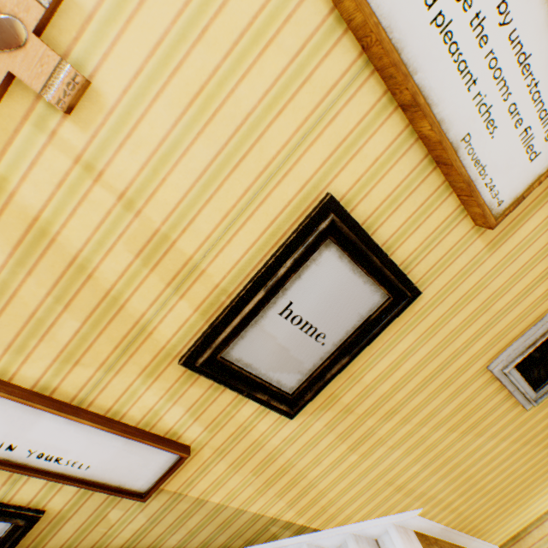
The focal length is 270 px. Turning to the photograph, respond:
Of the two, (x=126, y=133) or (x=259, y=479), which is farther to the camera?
(x=259, y=479)

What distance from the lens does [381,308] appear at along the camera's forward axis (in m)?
1.40

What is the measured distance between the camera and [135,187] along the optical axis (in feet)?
3.18

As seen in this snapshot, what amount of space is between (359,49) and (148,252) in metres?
1.06

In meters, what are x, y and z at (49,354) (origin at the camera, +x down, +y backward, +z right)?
(0.34, -1.14, -0.93)

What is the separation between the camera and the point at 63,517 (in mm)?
1517

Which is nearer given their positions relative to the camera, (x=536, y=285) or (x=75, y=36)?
(x=75, y=36)

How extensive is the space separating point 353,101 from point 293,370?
1.24m

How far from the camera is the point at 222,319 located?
1.21 m

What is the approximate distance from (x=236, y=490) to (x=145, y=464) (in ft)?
2.16

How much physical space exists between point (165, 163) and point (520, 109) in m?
1.38

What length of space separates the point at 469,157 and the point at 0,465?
2422 millimetres

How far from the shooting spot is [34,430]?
1226 mm

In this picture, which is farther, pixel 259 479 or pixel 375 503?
pixel 375 503

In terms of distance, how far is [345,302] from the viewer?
4.44 feet

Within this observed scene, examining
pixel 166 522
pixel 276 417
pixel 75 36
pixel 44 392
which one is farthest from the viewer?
pixel 166 522

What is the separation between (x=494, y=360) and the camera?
6.04ft

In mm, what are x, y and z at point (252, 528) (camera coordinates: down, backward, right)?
(1842, -1981, -158)

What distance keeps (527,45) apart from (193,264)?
1.48 meters

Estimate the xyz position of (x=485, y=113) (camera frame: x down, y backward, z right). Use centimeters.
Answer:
(-62, -106, 82)

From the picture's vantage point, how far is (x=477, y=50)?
960 mm

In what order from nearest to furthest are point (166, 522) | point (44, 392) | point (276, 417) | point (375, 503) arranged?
point (44, 392) < point (276, 417) < point (166, 522) < point (375, 503)

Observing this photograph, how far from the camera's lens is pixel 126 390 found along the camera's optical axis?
1287 mm
